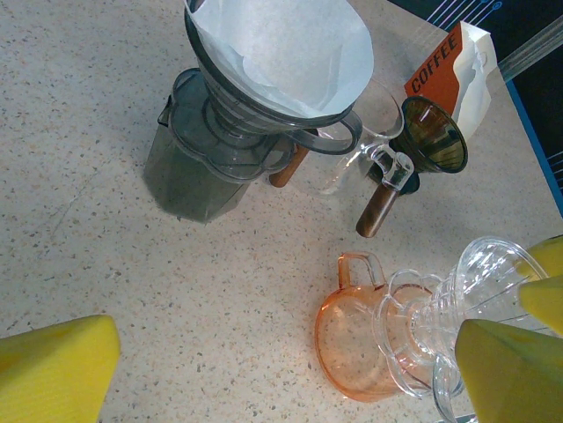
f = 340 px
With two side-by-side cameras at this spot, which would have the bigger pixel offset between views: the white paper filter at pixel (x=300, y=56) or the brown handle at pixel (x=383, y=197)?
The white paper filter.
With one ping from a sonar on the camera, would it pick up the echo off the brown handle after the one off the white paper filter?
Yes.
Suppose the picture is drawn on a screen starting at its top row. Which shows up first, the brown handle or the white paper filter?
The white paper filter.
